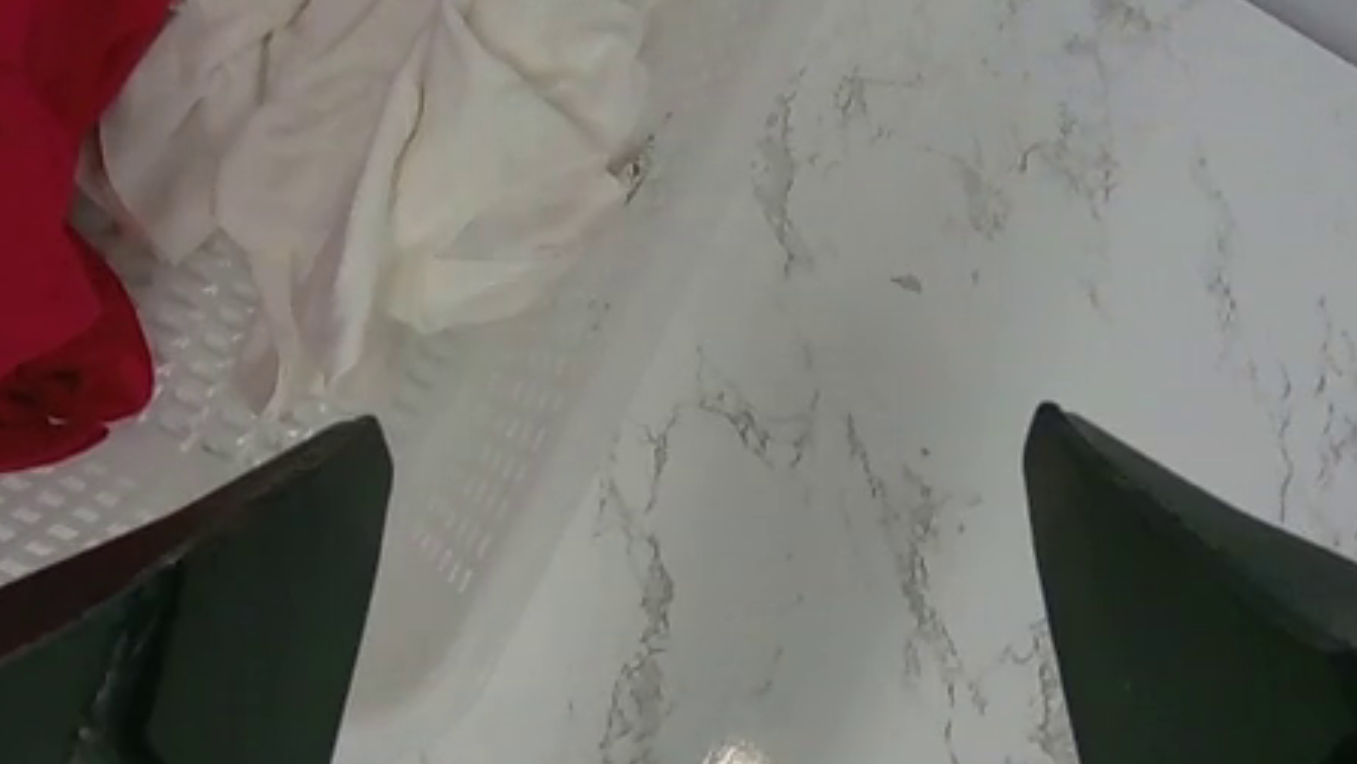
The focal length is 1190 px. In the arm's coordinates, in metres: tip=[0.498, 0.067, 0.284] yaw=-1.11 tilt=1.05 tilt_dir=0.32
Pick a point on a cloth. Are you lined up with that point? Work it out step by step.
Cloth: pixel (404, 122)
Where the gripper would land if lowered vertically: (565, 462)
Error right in the image ≈ -0.043 m
Error up in the image ≈ 0.091 m
Image right, in the arm's axes = (cos(yaw), sin(yaw)) = (cos(-1.11), sin(-1.11)) = (0.445, -0.896)
Image up, in the arm's axes = (-sin(yaw), cos(yaw)) = (0.896, 0.445)
Move = error right * image right + error up * image up = -0.043 * (0.445, -0.896) + 0.091 * (0.896, 0.445) = (0.062, 0.079) m
Target = tip + move = (0.498, 0.067) + (0.062, 0.079) = (0.560, 0.146) m
Distance to move = sqrt(0.062^2 + 0.079^2) = 0.100 m
Lined up (within 0.02 m)? 0.100 >= 0.02, so no
